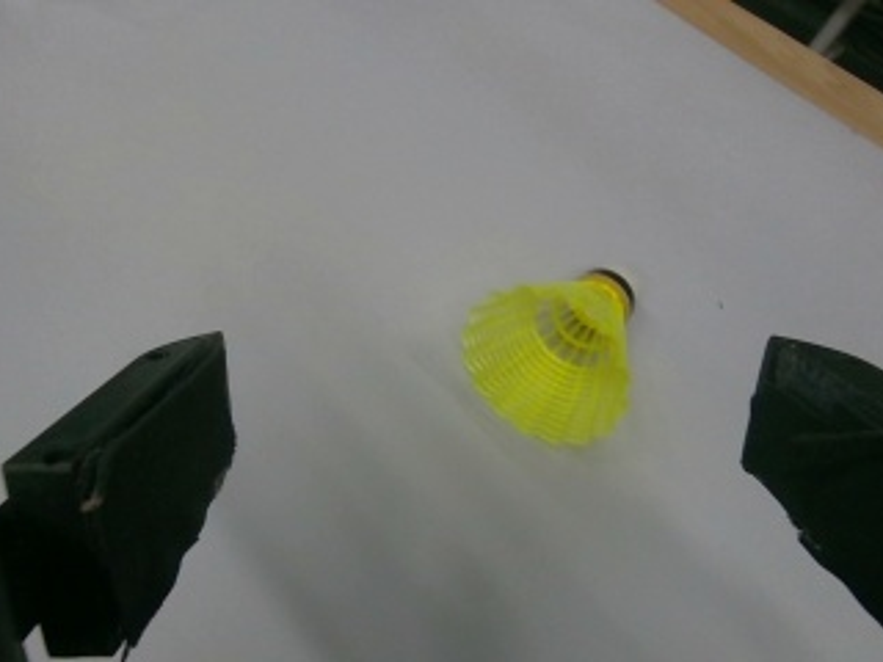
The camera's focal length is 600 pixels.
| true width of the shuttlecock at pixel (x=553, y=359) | 7 cm |
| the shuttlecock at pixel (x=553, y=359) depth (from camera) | 24 cm |
